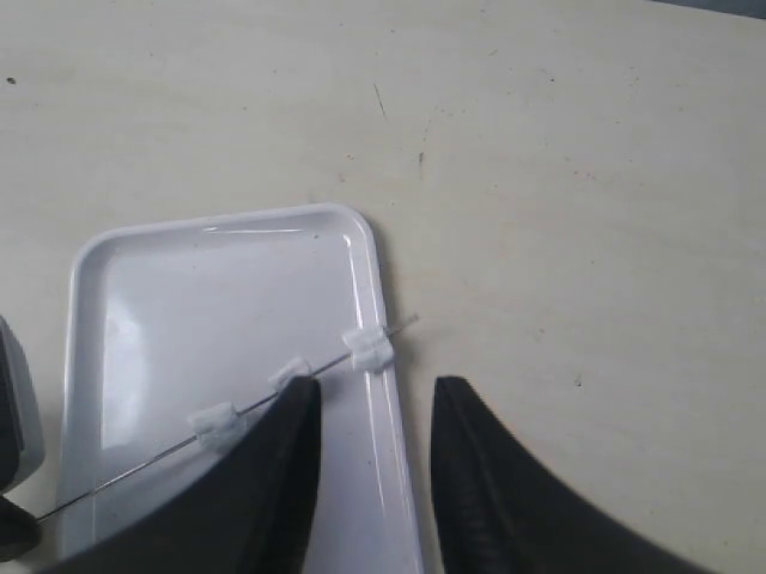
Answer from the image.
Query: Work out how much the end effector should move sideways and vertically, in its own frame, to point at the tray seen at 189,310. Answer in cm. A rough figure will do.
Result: left 12cm, down 9cm
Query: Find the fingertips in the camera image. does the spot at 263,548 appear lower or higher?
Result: lower
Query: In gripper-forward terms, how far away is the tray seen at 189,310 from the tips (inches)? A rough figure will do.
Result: 10in
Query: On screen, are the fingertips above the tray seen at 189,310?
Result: no
